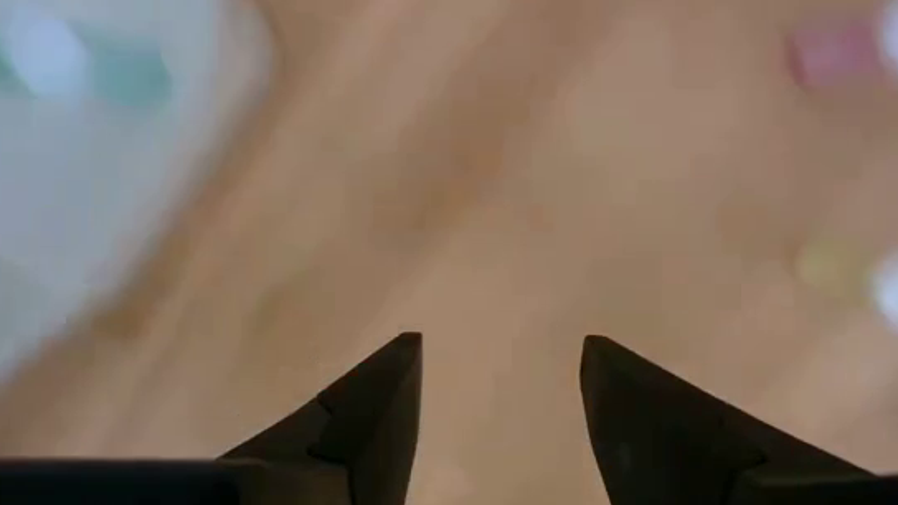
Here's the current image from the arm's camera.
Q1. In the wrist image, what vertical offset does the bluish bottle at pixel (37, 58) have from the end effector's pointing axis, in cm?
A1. Relative to where the jaws point in the wrist view, the bluish bottle at pixel (37, 58) is 6.4cm up.

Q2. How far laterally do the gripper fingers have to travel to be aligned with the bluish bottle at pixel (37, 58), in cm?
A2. The arm's lateral step to align the jaws with the bluish bottle at pixel (37, 58) is 20.4cm left.

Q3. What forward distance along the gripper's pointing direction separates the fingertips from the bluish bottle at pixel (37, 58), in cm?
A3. Only counting the approach direction, the bluish bottle at pixel (37, 58) is forward of the fingertip plane by 16.5cm.

